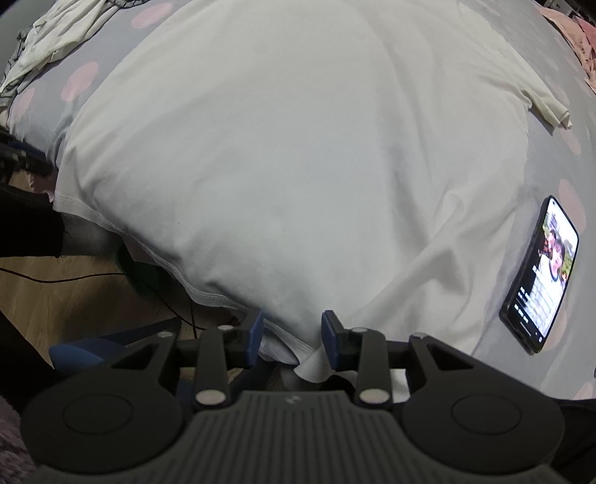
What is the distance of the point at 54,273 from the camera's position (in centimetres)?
71.5

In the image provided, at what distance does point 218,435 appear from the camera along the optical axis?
1.72 inches

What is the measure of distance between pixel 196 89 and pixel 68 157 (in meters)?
0.157

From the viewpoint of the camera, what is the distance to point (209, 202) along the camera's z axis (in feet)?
0.636

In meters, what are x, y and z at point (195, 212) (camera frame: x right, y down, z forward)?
(-0.071, -0.028, 0.195)

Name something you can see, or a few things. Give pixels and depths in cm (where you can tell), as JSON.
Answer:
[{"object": "phone", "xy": [541, 273]}, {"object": "white T-shirt", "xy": [298, 157], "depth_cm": 19.8}]

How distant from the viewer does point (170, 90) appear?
209 millimetres

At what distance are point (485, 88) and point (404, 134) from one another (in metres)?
0.174

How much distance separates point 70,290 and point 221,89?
87.6 cm

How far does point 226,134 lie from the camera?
19.9cm

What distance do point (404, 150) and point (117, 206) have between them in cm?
24.8

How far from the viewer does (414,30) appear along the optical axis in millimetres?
245

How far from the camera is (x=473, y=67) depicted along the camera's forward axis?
242mm

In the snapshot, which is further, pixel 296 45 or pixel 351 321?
pixel 296 45

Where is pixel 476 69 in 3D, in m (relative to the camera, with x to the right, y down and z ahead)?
(0.235, -0.233, 0.242)

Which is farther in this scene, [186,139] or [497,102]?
[497,102]

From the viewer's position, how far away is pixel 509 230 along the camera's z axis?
0.193 m

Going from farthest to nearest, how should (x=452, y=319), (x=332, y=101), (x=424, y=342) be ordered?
(x=332, y=101), (x=452, y=319), (x=424, y=342)
